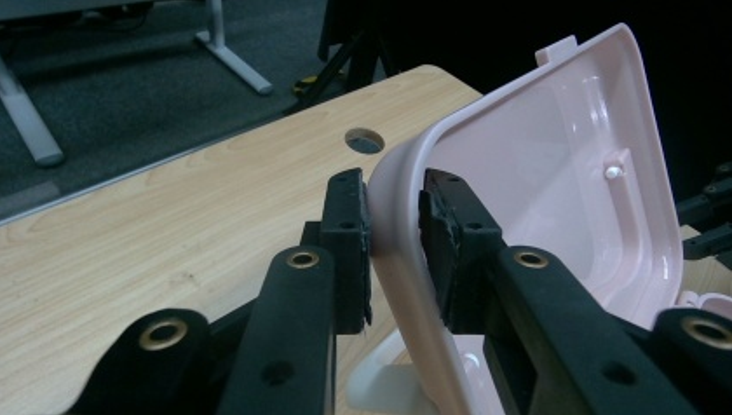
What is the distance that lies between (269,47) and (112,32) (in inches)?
25.74

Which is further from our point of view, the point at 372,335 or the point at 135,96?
the point at 135,96

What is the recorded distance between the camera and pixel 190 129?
52.59 inches

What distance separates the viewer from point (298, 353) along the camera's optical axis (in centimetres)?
5.4

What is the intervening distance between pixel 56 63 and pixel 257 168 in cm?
154.3

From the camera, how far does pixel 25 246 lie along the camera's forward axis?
0.293 metres

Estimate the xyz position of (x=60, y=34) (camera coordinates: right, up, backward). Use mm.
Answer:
(-1246, 706, -1531)

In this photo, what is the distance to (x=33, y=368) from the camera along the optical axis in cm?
24.2

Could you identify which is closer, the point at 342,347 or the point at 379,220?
the point at 379,220

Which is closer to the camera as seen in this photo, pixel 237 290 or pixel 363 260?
pixel 363 260

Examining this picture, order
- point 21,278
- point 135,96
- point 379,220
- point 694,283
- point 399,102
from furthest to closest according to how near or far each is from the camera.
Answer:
point 135,96, point 399,102, point 694,283, point 21,278, point 379,220

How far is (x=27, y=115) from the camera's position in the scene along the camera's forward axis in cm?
117.2

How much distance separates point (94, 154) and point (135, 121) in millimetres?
187

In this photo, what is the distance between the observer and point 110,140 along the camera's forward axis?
4.044ft

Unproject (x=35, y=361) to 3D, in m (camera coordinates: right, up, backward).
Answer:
(-0.215, -0.101, -0.245)

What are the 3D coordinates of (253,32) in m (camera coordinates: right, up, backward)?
(-0.550, 0.856, -1.842)

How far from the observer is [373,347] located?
0.968ft

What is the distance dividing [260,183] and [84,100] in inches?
52.62

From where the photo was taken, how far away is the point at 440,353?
10.1cm

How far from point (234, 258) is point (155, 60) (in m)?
1.582

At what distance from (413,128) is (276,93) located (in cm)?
120.9

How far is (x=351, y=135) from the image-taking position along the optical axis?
1.523 feet

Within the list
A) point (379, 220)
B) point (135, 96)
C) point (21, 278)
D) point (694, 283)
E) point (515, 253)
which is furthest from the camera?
point (135, 96)
